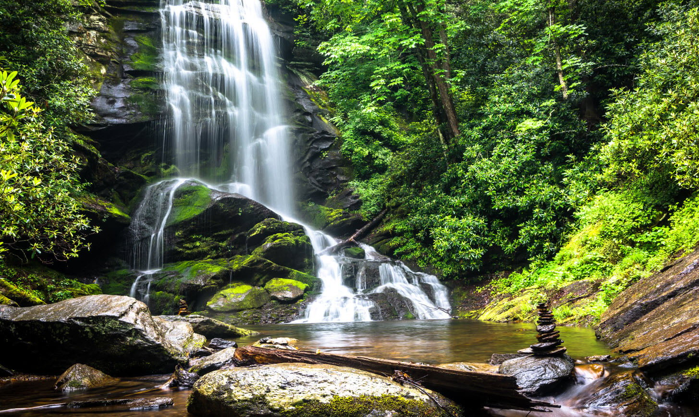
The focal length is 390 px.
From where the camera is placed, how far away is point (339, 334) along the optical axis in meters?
10.5

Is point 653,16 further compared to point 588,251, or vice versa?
point 653,16

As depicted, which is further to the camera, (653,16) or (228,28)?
(228,28)

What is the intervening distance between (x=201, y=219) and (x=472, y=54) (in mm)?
15984

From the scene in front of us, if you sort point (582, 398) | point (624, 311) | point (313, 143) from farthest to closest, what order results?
point (313, 143) → point (624, 311) → point (582, 398)

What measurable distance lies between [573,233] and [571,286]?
3012 millimetres

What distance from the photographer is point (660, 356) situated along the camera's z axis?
12.7 feet

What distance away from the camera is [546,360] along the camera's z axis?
4.42 m

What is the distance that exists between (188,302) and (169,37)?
19394 mm

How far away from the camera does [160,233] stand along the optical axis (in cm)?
1828

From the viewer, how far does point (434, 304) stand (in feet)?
49.4

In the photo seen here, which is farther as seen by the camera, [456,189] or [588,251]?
[456,189]

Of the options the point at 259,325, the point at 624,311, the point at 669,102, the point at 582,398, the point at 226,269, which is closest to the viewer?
the point at 582,398

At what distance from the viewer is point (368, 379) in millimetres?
3697

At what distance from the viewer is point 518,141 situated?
14.6 metres

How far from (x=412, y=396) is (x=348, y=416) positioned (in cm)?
62

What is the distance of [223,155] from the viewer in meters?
24.2

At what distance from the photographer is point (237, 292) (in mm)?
15031

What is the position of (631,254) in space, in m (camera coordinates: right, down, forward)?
(6.53, 1.06, 9.07)

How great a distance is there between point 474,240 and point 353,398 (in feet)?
38.8

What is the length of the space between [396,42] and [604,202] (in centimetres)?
1036

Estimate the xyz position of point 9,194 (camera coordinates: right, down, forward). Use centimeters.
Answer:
(-453, -18, 523)

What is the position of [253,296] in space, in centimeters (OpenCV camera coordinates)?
(-365, 333, 1490)
